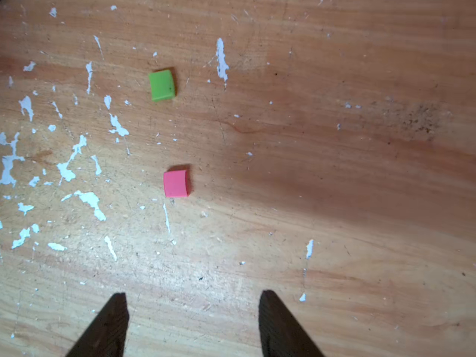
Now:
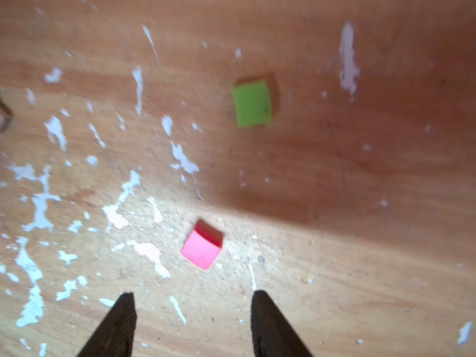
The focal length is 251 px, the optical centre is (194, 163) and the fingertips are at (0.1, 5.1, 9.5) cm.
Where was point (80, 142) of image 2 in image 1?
[44, 115]
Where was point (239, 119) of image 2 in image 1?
[153, 95]
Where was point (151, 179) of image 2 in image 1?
[95, 141]
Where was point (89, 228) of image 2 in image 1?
[45, 182]
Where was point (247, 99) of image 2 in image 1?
[157, 81]
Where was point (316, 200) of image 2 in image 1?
[207, 153]
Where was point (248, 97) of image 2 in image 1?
[157, 80]
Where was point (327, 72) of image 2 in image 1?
[209, 67]
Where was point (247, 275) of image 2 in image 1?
[162, 214]
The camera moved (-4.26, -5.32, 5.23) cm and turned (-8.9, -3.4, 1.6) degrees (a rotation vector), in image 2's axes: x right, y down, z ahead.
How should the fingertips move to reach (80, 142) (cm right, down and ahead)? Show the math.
In image 1: (44, 115)
Lens distortion: small
With the camera's turn undone = (44, 115) rotated by (8.9, 3.4, -1.6) degrees = (56, 80)
Parallax in y = 80 - 142 = -62 px
Pixels from centre = 80 - 163 = -83 px
Depth = (focal length * move down - pixels from centre * move ahead) / parallax = (251 * (-5.32) - (-83) * 5.23) / (-62) = (-1335.32 - (-434.09)) / (-62) = -901.23 / (-62) = 14.5 cm
Right of the camera = (x - centre x) * depth / focal length = (80 - 194) * 14.5 / 251 = -6.6 cm
Down from the camera = (y - centre y) * depth / focal length = (142 - 163) * 14.5 / 251 = -1.2 cm
From the fingertips = (right, down, depth) - fingertips = (-6.6, -1.2, 14.5) - (0.1, 5.1, 9.5) = (-6.7, -6.3, 5.0) cm
Between the fingers? no
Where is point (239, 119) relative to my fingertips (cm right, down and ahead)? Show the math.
In image 1: (153, 95)
Lens distortion: small
With the camera's turn undone = (153, 95) rotated by (8.9, 3.4, -1.6) degrees = (164, 53)
Parallax in x = 164 - 239 = -75 px
Pixels from centre = 164 - 194 = -30 px
Depth = (focal length * move right - pixels from centre * move ahead) / parallax = (251 * (-4.26) - (-30) * 5.23) / (-75) = (-1069.26 - (-156.9)) / (-75) = -912.36 / (-75) = 12.2 cm
Right of the camera = (x - centre x) * depth / focal length = (239 - 194) * 12.2 / 251 = 2.2 cm
Down from the camera = (y - centre y) * depth / focal length = (119 - 163) * 12.2 / 251 = -2.1 cm
From the fingertips = (right, down, depth) - fingertips = (2.2, -2.1, 12.2) - (0.1, 5.1, 9.5) = (2.1, -7.2, 2.7) cm
Between the fingers? no
